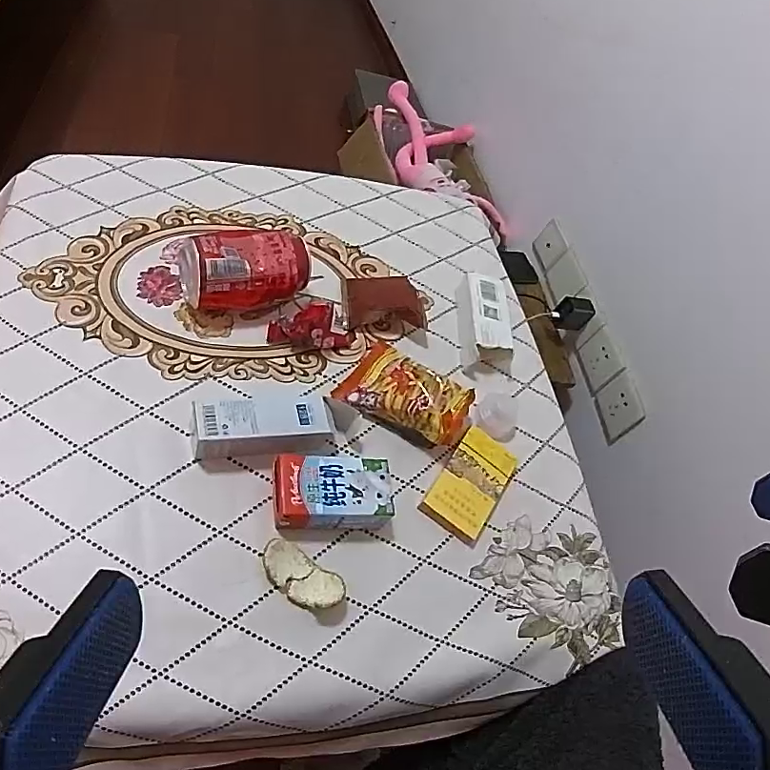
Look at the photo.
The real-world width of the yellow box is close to 5.4 cm.
